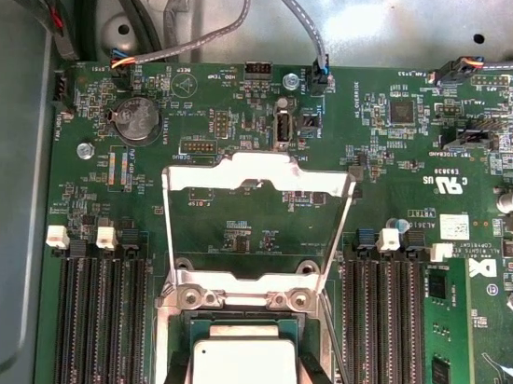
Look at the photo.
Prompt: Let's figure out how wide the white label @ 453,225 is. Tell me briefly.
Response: 0.013 m wide.

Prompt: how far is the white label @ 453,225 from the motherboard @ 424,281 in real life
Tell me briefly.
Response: I'd say 0.031 m.

